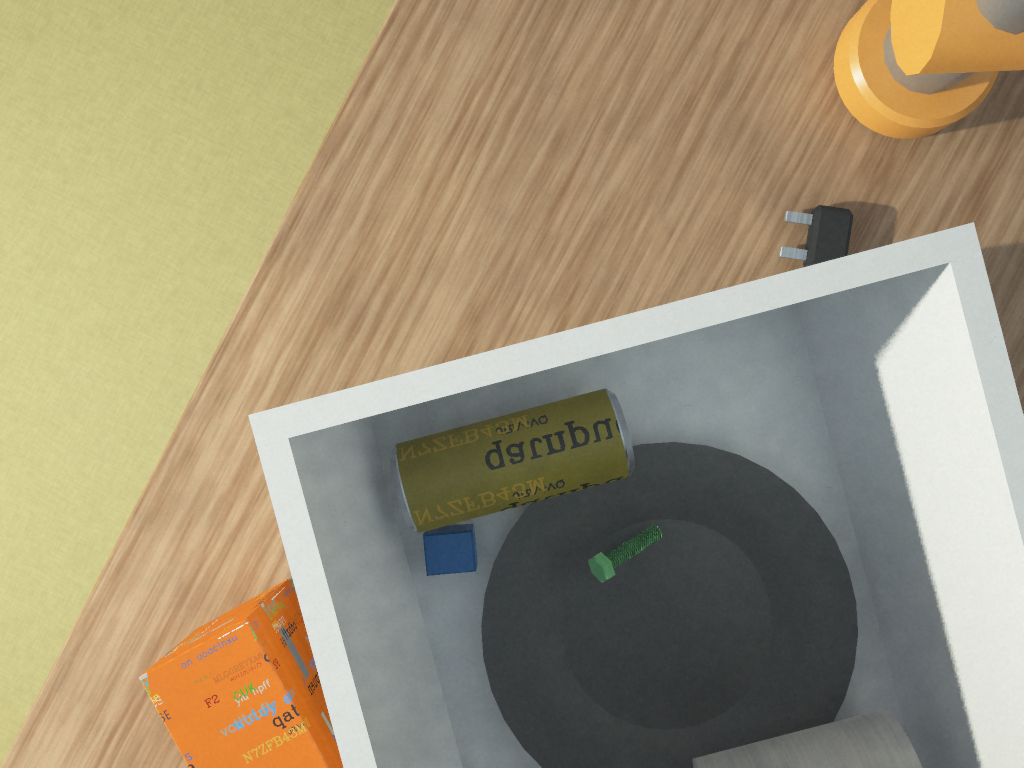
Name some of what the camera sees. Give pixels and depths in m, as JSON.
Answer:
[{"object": "plate", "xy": [669, 616], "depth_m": 0.608}, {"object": "block", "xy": [450, 550], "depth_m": 0.584}]

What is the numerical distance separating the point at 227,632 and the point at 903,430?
14.26 inches

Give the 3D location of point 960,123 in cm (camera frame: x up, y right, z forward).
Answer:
(16.2, 27.9, 61.0)

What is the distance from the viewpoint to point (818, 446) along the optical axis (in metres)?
0.610

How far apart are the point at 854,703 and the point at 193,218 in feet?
4.152

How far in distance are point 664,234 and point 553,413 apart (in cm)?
14.3

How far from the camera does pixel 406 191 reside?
611 mm

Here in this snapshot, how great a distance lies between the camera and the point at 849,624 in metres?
0.595

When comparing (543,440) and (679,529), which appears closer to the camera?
(543,440)

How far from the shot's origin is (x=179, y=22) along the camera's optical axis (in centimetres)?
154.3

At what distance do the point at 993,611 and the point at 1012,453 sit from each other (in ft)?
0.288

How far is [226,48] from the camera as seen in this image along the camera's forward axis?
1544mm

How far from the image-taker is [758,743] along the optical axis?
56.5 centimetres

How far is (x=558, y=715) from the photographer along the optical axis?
602 mm

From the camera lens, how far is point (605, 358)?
0.609 m

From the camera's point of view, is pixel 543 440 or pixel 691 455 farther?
pixel 691 455

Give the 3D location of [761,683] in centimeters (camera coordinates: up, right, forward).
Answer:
(-18.5, 15.4, 60.7)
